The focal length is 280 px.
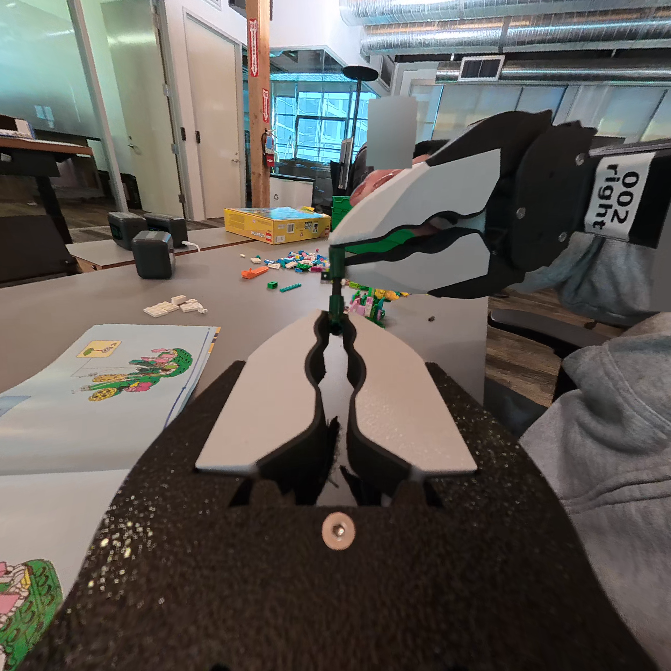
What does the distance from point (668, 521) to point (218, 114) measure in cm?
571.6

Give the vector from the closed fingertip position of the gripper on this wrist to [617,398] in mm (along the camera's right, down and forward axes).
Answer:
(196, 53, 52)

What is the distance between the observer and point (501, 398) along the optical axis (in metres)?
0.463

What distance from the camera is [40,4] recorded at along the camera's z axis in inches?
99.70

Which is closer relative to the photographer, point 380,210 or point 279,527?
point 279,527

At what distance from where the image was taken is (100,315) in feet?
1.096

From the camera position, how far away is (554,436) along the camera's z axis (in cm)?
28.4

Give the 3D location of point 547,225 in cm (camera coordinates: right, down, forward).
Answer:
(12.2, -6.4, 16.2)

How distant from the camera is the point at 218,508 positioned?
5.6cm

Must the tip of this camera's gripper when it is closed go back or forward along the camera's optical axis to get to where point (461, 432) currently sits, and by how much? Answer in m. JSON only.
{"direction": "back", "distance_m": 0.072}

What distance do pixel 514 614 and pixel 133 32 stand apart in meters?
5.428

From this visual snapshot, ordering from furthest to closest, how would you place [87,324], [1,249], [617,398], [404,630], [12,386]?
[1,249] > [87,324] > [12,386] > [617,398] > [404,630]

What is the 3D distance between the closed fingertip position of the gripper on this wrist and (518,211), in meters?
0.114

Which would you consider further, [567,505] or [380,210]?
[567,505]

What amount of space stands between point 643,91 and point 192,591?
765.8 centimetres

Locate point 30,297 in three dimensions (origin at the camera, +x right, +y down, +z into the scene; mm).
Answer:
(-380, -48, 350)

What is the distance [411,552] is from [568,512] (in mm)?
242

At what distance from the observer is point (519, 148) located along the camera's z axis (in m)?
0.140

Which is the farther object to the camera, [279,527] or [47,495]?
[47,495]

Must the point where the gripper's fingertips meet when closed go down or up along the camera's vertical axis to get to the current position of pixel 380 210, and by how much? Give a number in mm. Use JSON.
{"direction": "up", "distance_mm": 48}

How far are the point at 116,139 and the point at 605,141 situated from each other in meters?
7.448

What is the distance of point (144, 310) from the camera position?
353mm

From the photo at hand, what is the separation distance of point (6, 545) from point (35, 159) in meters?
1.820

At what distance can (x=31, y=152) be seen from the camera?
121.5cm

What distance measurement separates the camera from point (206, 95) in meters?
4.012

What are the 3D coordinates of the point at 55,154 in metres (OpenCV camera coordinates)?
(-1.331, -0.859, 1.339)

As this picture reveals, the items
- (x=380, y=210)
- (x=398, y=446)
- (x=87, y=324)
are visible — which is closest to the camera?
(x=398, y=446)
